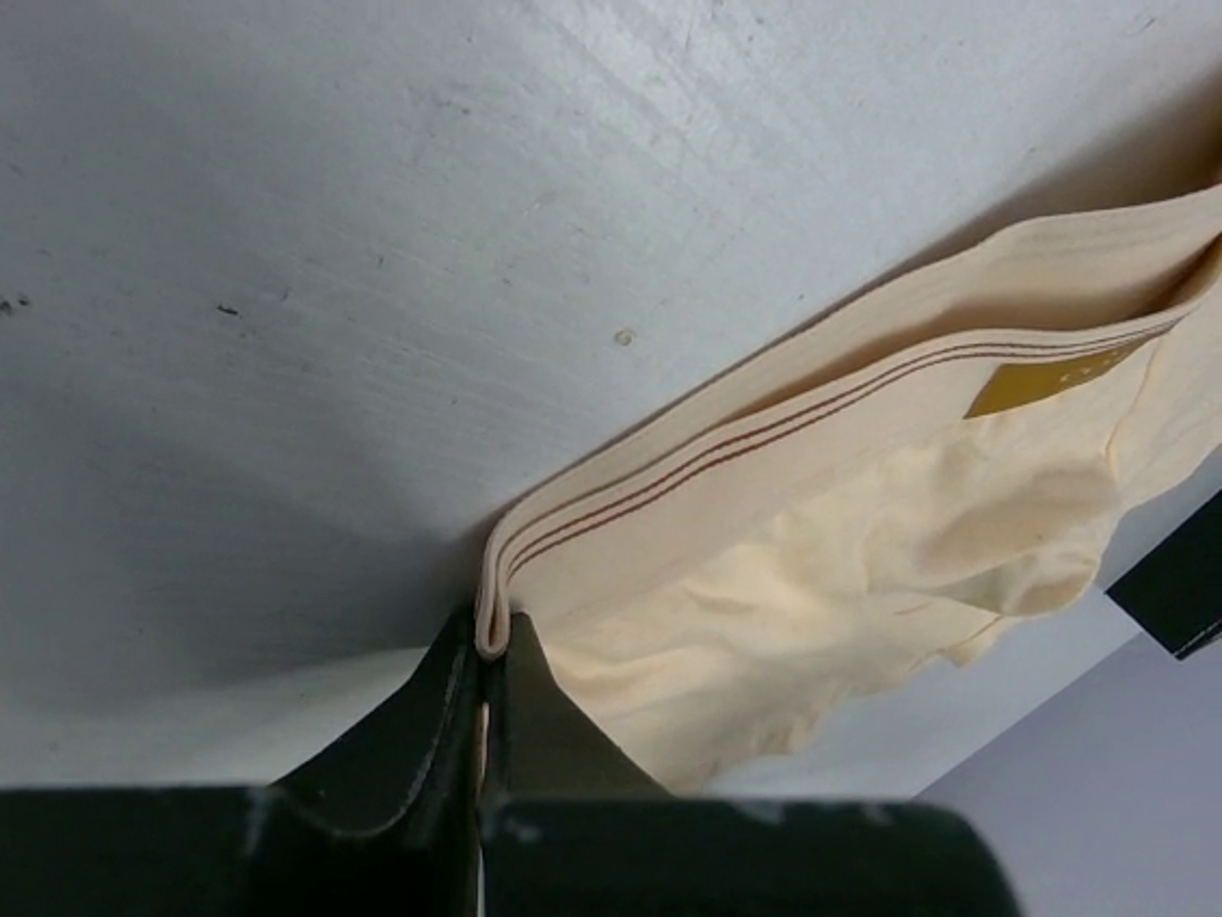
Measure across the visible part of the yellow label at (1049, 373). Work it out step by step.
Real size ≈ 3.2 cm
Endpoints: (979, 395), (1140, 345)
Apparent size = √((1140 - 979)² + (395 - 345)²) = 169 px
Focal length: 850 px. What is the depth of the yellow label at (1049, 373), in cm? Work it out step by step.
Depth = focal length · real size / apparent size = 850 · 3.2 / 169 = 16.1 cm
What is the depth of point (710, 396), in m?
0.133
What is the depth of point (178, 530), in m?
0.100
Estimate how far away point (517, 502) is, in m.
0.129
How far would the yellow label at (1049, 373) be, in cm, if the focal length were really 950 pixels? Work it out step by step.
Depth = focal length · real size / apparent size = 950 · 3.2 / 169 = 18.0 cm
